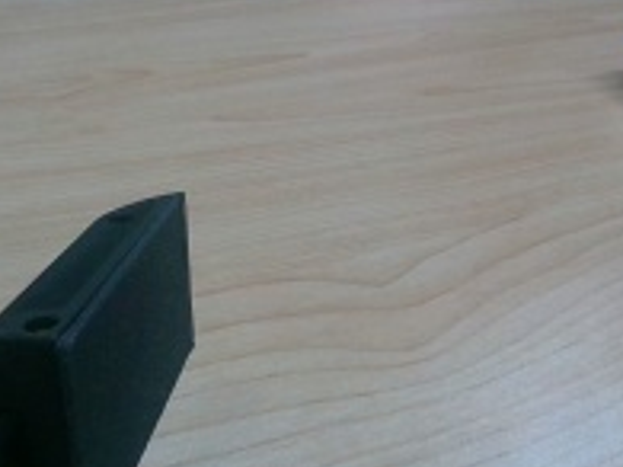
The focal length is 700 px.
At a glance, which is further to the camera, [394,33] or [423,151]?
[394,33]

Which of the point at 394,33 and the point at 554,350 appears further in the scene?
the point at 394,33

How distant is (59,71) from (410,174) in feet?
0.53

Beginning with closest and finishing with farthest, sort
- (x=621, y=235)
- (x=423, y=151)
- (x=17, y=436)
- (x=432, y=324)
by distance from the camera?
(x=17, y=436) → (x=432, y=324) → (x=621, y=235) → (x=423, y=151)

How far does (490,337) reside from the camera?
0.592 feet

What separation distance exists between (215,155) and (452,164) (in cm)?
8.5

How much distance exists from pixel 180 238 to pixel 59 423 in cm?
3.4

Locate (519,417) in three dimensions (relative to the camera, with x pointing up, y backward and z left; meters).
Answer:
(-0.042, -0.161, -0.048)

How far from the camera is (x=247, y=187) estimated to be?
0.769 ft

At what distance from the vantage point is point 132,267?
8.2cm

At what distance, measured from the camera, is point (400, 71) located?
313mm

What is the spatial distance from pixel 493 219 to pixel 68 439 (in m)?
0.18

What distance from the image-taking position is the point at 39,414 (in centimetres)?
6.9

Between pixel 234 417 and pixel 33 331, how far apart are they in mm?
97

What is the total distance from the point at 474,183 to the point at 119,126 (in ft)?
0.44

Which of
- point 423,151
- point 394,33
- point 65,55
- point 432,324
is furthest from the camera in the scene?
point 394,33

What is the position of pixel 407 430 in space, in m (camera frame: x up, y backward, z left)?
(-0.044, -0.158, -0.022)

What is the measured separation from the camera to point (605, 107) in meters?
0.29

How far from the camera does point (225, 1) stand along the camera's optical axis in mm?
381

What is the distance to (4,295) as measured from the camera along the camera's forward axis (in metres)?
0.19

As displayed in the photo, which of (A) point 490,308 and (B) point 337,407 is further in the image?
(A) point 490,308

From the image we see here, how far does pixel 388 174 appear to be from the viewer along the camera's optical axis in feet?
0.80

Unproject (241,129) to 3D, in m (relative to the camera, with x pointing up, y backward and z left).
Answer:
(0.040, -0.267, 0.026)
